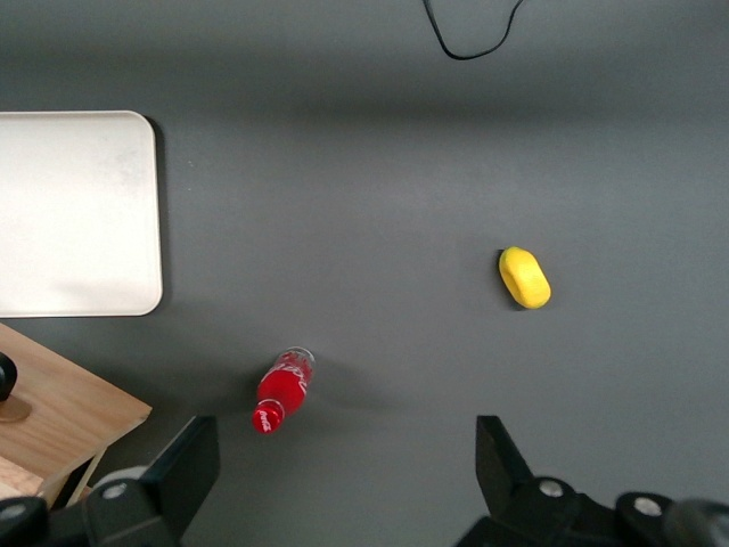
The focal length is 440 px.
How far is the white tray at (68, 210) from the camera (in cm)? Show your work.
True span ≈ 27.2 cm
Opposite edges: (79, 112), (81, 316)
Span in the image = sqrt((81 - 79)^2 + (316 - 112)^2) = 204 px
Depth = focal length * true span / span in the image = 440 * 27.2 / 204 = 58.7 cm
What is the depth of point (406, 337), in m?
0.607
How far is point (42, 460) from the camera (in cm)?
30.8
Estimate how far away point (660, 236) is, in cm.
60.4
